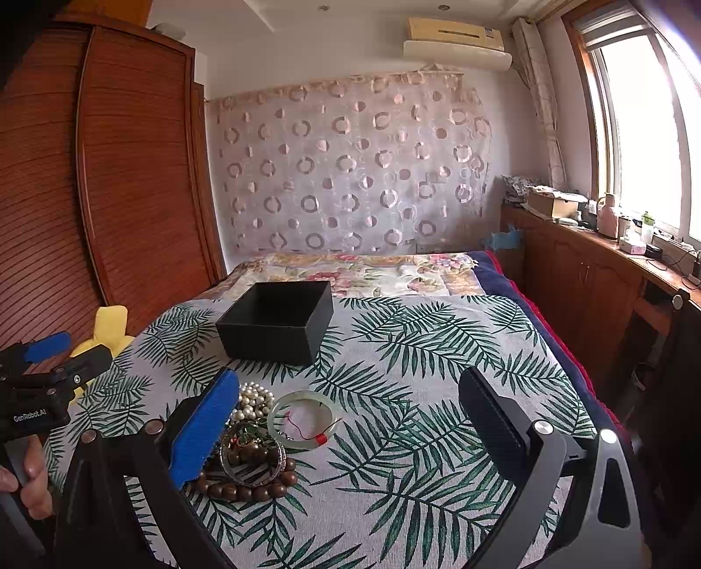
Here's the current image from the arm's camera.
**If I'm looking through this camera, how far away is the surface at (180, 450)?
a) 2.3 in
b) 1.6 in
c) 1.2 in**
a)

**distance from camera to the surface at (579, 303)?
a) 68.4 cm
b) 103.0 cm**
b)

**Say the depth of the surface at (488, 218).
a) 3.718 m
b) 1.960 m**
b)

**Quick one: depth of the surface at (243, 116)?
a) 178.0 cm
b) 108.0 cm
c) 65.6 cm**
a)

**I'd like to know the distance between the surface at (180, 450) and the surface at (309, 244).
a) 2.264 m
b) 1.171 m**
a)

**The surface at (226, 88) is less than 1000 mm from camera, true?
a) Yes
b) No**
b)

